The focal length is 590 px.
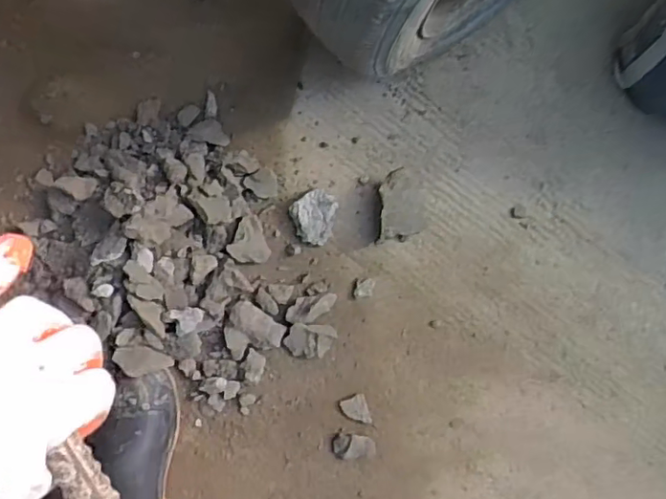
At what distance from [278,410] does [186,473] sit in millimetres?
165

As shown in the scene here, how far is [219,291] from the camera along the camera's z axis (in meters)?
0.86

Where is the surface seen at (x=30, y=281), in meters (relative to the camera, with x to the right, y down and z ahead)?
(-0.459, 0.049, 0.893)

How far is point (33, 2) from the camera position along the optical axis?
91.3 centimetres

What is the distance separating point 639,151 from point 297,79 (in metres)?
0.52

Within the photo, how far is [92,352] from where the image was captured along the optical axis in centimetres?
34.5

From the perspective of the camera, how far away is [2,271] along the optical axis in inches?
13.02

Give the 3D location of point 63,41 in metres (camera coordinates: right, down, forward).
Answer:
(-0.418, -0.323, 0.914)

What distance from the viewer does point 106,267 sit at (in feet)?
2.76

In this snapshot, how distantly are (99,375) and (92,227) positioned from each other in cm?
55.6

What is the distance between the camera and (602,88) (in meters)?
0.88

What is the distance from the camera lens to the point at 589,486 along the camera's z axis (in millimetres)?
849

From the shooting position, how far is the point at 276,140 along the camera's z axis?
2.916ft

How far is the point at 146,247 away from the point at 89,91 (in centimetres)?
28.0

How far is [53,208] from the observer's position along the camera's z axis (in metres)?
0.87

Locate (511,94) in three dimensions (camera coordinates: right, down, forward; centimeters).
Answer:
(27.1, -23.6, 89.3)

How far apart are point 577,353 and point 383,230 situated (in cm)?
33.6

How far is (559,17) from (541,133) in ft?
0.55
